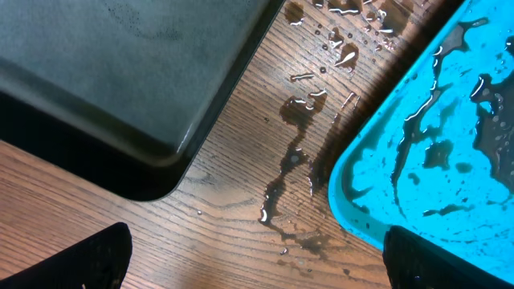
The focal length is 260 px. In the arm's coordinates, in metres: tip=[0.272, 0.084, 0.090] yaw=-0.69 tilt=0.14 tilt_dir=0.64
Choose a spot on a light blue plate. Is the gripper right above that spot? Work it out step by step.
Light blue plate: at (474, 233)
Spot straight below the gripper: (252, 148)
Gap right in the picture ≈ 0.185 m
Gap up in the picture ≈ -0.074 m
Picture right, in the arm's axes = (cos(yaw), sin(yaw)) = (cos(-0.69), sin(-0.69)) = (0.771, -0.637)
Picture up, in the arm's axes = (-sin(yaw), cos(yaw)) = (0.637, 0.771)
Move = gap right · picture right + gap up · picture up = 0.185 · (0.771, -0.637) + (-0.074) · (0.637, 0.771) = (0.095, -0.175) m
New position = tip + move = (0.272, 0.084) + (0.095, -0.175) = (0.367, -0.091) m
Length of the move = √(0.095² + (-0.175)²) = 0.199 m
Lined up (within 0.02 m)? 0.199 ≥ 0.02, so no
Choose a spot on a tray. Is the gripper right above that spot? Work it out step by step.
Tray: at (122, 69)
Spot straight below the gripper: (252, 148)
Gap right in the picture ≈ -0.081 m
Gap up in the picture ≈ 0.054 m
Picture right, in the arm's axes = (cos(yaw), sin(yaw)) = (cos(-0.69), sin(-0.69)) = (0.771, -0.637)
Picture up, in the arm's axes = (-sin(yaw), cos(yaw)) = (0.637, 0.771)
Move = gap right · picture right + gap up · picture up = -0.081 · (0.771, -0.637) + 0.054 · (0.637, 0.771) = (-0.028, 0.093) m
New position = tip + move = (0.272, 0.084) + (-0.028, 0.093) = (0.244, 0.177) m
Length of the move = √((-0.028)² + 0.093²) = 0.097 m
Lined up (within 0.02 m)? 0.097 ≥ 0.02, so no
